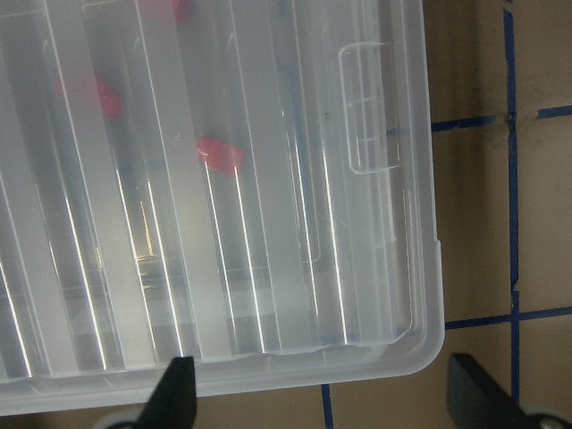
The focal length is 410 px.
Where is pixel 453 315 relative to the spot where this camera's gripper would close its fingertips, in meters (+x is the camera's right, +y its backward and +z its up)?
(0.188, -0.346, -0.068)

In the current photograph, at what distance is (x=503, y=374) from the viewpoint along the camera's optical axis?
0.52 metres

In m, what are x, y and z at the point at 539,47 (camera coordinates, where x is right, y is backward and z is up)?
(0.267, -0.441, 0.176)

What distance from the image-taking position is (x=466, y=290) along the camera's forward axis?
496 mm

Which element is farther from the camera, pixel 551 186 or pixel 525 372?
pixel 525 372

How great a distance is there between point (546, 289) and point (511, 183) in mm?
140

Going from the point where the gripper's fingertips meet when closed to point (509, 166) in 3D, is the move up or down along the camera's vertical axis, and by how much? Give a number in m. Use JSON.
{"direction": "up", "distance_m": 0.111}

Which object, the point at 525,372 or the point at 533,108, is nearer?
the point at 533,108

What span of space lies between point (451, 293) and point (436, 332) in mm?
213

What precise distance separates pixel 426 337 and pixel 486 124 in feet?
0.88

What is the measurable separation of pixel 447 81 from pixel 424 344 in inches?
11.30

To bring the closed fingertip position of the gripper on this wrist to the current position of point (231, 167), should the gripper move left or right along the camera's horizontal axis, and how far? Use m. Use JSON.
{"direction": "left", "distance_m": 0.065}

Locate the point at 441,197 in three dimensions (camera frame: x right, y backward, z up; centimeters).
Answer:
(17.3, -47.5, 1.7)

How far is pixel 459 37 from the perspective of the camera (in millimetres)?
439

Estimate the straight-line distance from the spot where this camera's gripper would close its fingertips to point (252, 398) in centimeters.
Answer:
41.3

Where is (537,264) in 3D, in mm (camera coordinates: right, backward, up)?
(293, -490, -62)

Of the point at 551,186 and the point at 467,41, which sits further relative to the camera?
the point at 551,186

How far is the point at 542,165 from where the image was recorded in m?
0.47

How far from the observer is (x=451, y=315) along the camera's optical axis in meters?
0.51

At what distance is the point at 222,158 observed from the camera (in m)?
0.37

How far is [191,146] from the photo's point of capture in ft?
1.23

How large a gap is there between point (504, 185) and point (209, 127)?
0.34 m

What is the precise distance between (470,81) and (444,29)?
63 millimetres

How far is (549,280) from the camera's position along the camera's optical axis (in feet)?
1.62

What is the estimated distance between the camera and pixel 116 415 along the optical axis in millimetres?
517

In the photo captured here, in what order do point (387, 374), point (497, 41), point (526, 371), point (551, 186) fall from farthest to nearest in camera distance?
1. point (526, 371)
2. point (551, 186)
3. point (497, 41)
4. point (387, 374)

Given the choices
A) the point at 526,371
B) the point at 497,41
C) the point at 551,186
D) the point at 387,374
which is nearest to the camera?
the point at 387,374
